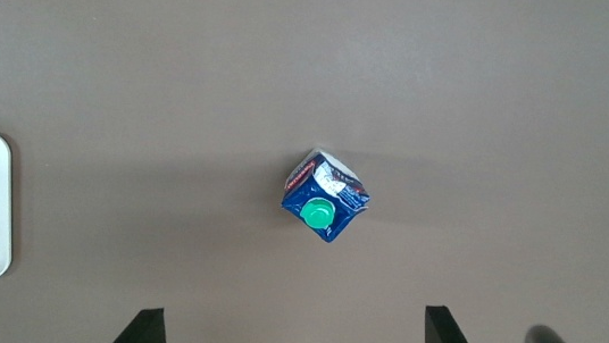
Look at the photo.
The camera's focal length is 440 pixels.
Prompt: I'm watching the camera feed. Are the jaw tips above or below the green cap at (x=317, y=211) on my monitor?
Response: below

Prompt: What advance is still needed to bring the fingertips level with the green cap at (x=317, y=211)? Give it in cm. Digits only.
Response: 27.2

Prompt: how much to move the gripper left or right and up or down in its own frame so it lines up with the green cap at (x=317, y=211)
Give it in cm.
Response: right 0.7, down 2.9

